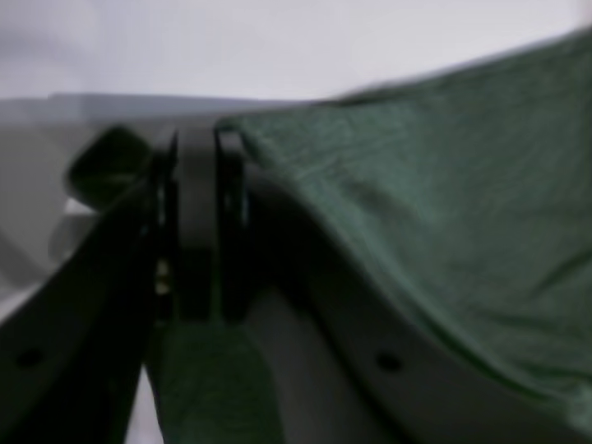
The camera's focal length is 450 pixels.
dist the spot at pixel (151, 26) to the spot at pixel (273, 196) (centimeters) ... 13.4
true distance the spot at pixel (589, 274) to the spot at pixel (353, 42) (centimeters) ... 21.7
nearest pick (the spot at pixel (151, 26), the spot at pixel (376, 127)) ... spot at pixel (151, 26)
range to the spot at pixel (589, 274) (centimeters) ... 32.4
